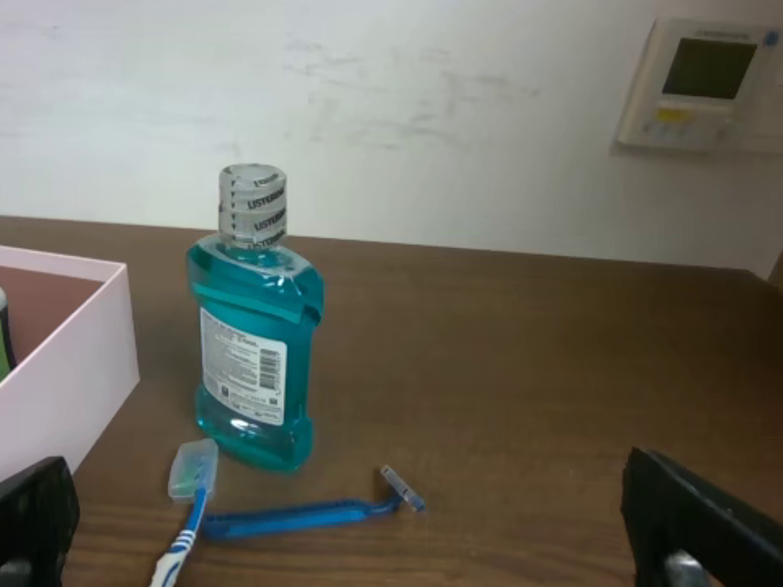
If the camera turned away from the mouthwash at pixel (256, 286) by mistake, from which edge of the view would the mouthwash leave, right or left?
left
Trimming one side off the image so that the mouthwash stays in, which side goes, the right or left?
right
